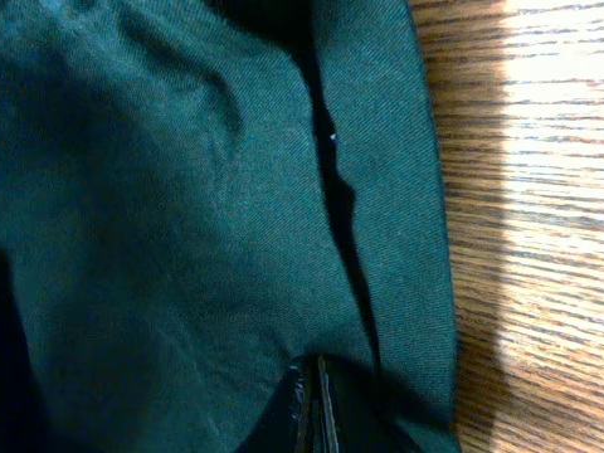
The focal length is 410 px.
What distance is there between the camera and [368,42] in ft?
0.245

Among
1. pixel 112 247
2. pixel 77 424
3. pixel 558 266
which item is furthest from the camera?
pixel 77 424

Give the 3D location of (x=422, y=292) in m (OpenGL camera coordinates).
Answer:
(0.024, -0.013, -0.078)

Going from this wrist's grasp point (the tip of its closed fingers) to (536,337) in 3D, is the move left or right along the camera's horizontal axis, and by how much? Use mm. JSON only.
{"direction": "right", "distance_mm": 37}

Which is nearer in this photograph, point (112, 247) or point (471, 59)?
point (471, 59)

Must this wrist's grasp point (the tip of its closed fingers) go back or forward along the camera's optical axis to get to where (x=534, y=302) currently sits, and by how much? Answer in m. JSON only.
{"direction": "back", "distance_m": 0.025}

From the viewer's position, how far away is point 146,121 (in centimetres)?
11.4

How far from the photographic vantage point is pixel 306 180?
8.8 cm

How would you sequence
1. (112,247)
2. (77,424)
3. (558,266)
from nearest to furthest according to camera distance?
(558,266)
(112,247)
(77,424)

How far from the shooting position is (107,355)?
0.474 ft

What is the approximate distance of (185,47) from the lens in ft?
0.325

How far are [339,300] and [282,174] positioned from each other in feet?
0.100

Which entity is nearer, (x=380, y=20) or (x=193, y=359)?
(x=380, y=20)

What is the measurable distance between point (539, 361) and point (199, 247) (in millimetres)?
83

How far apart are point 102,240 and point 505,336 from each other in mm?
121

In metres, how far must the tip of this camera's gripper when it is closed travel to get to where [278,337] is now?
0.015

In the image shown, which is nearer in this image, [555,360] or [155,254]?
[555,360]

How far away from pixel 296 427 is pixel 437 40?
6.9 cm

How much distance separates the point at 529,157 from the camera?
0.066 meters

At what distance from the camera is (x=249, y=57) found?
89mm

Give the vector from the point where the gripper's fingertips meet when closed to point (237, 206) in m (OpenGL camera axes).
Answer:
(-0.021, 0.039, -0.005)

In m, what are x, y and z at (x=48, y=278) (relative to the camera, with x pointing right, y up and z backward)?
(-0.093, -0.019, -0.154)

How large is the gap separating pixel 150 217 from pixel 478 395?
96mm

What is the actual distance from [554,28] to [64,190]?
0.146 metres

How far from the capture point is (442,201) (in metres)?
0.073

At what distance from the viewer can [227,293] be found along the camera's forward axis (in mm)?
109

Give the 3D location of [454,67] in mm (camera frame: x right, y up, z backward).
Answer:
(27, 28, -70)
